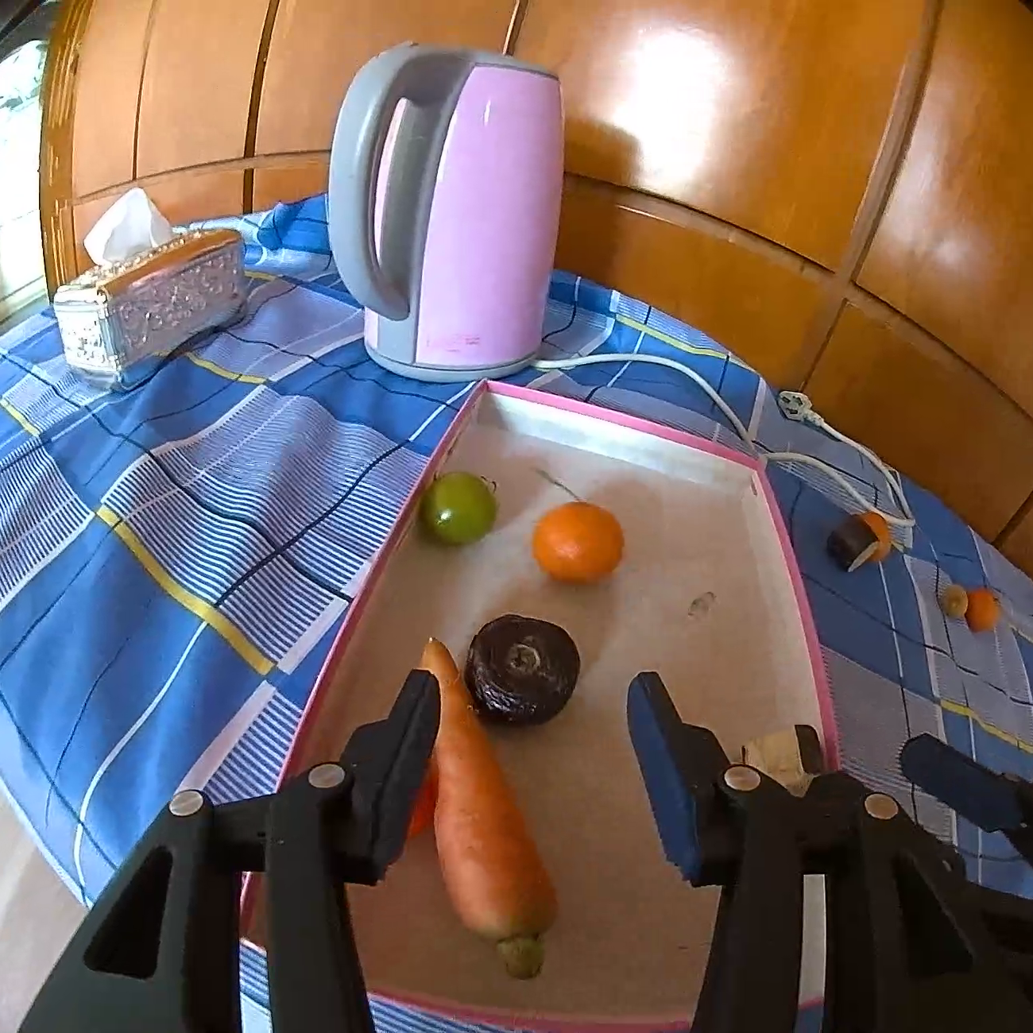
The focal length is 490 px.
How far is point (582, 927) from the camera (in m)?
0.12
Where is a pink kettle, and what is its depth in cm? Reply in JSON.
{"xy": [455, 214], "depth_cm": 24.2}
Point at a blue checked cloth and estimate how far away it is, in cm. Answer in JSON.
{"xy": [137, 517], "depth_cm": 19.0}
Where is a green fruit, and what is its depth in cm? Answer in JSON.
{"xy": [458, 508], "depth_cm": 20.7}
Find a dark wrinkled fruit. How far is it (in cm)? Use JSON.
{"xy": [522, 670], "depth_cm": 16.3}
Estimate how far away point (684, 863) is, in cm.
6.4
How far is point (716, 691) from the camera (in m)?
0.20
